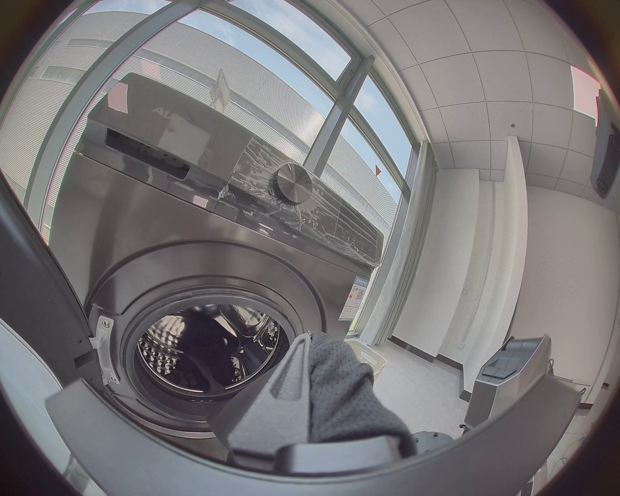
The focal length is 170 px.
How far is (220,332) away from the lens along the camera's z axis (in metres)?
0.503

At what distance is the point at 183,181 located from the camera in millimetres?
155

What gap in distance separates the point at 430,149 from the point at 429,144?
0.069 metres

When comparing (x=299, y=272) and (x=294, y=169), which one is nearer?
(x=294, y=169)

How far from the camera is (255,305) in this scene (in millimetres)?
243

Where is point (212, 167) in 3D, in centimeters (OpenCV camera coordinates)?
(-11.1, -9.3, 16.5)

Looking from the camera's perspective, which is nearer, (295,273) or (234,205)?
(234,205)

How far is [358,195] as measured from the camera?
1489 millimetres

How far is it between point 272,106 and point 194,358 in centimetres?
137.1

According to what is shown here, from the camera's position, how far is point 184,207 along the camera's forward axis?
0.164 metres

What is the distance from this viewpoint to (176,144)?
0.444 feet

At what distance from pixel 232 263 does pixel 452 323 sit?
2.670 meters

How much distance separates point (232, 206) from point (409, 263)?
2133 millimetres

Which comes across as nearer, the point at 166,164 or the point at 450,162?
the point at 166,164

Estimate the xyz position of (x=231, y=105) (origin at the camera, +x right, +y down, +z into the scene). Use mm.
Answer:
(-463, -842, 744)

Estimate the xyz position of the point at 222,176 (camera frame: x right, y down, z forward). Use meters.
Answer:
(-0.101, -0.083, 0.174)

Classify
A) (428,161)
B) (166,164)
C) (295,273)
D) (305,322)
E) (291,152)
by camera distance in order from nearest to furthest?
(166,164), (295,273), (305,322), (291,152), (428,161)

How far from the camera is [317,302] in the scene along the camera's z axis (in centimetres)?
31.8

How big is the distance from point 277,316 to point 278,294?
0.040 metres

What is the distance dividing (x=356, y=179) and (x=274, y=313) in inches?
57.03

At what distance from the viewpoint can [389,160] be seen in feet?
5.292

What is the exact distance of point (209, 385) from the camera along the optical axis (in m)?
0.290

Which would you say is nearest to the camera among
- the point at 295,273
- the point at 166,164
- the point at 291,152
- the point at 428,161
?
the point at 166,164
